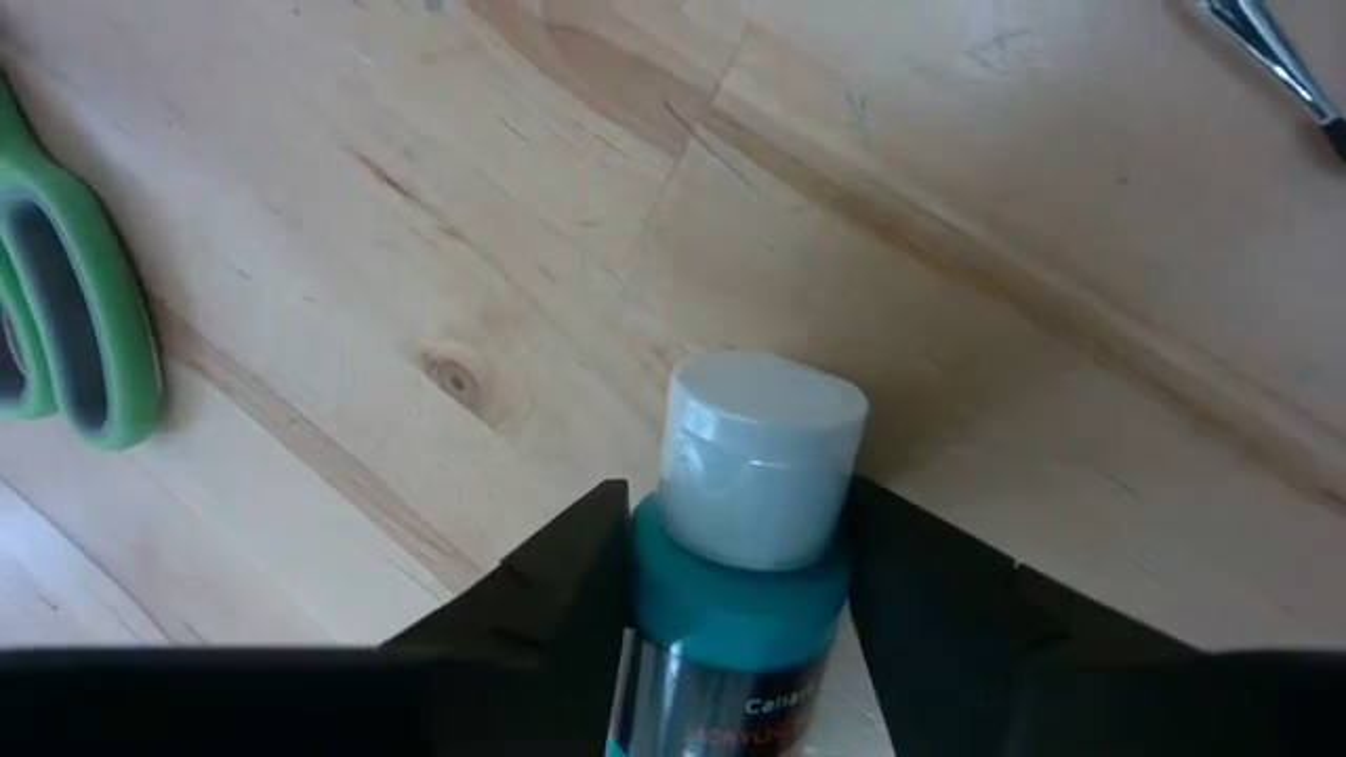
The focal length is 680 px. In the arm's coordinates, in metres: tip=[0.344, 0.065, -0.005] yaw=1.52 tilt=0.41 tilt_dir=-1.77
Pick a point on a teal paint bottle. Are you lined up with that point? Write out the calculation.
Teal paint bottle: at (741, 568)
Spot straight below the gripper: (742, 503)
Gap right in the image ≈ 0.006 m
Gap up in the image ≈ 0.001 m
Image right, in the arm's axes = (cos(yaw), sin(yaw)) = (cos(1.52), sin(1.52)) = (0.051, 0.999)
Image up, in the arm's axes = (-sin(yaw), cos(yaw)) = (-0.999, 0.051)
Move = gap right × image right + gap up × image up = 0.006 × (0.051, 0.999) + 0.001 × (-0.999, 0.051) = (-0.001, 0.006) m
New position = tip + move = (0.344, 0.065) + (-0.001, 0.006) = (0.343, 0.071) m
Distance to move = √((-0.001)² + 0.006²) = 0.006 m
Lined up (within 0.02 m)? 0.006 < 0.02, so yes
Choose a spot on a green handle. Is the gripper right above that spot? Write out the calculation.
Green handle: at (74, 316)
Spot straight below the gripper: (742, 503)
Gap right in the image ≈ -0.178 m
Gap up in the image ≈ 0.018 m
Image right, in the arm's axes = (cos(yaw), sin(yaw)) = (cos(1.52), sin(1.52)) = (0.051, 0.999)
Image up, in the arm's axes = (-sin(yaw), cos(yaw)) = (-0.999, 0.051)
Move = gap right × image right + gap up × image up = -0.178 × (0.051, 0.999) + 0.018 × (-0.999, 0.051) = (-0.027, -0.177) m
New position = tip + move = (0.344, 0.065) + (-0.027, -0.177) = (0.317, -0.112) m
Distance to move = √((-0.027)² + (-0.177)²) = 0.179 m
Lined up (within 0.02 m)? 0.179 ≥ 0.02, so no
